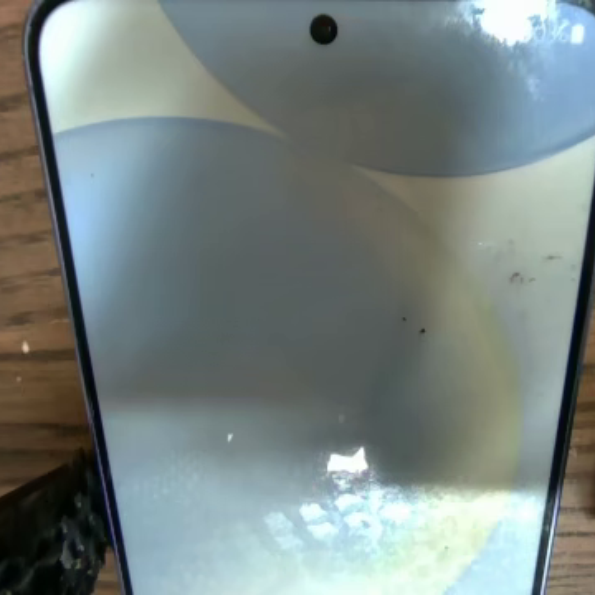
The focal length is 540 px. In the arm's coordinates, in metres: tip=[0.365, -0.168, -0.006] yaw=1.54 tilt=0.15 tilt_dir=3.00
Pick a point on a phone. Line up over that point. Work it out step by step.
Phone: at (329, 162)
Spot straight below the gripper: (361, 488)
Gap right in the image: about -0.005 m
Gap up in the image: about 0.056 m
Image right, in the arm's axes = (cos(yaw), sin(yaw)) = (cos(1.54), sin(1.54)) = (0.031, 1.000)
Image up, in the arm's axes = (-sin(yaw), cos(yaw)) = (-1.000, 0.031)
Move = gap right * image right + gap up * image up = -0.005 * (0.031, 1.000) + 0.056 * (-1.000, 0.031) = (-0.056, -0.003) m
Target = tip + move = (0.365, -0.168) + (-0.056, -0.003) = (0.309, -0.171) m
Distance to move = sqrt((-0.056)^2 + (-0.003)^2) = 0.056 m
Lined up before the move (within 0.02 m)? 0.056 >= 0.02, so no
